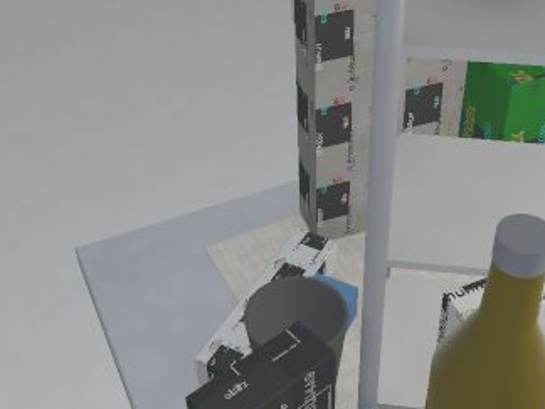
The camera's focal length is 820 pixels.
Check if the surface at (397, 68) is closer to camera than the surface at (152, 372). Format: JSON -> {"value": true}
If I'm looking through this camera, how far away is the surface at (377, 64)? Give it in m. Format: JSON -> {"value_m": 0.463}
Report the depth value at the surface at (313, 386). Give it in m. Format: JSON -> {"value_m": 0.531}
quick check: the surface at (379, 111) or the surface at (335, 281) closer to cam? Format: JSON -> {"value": "surface at (379, 111)"}
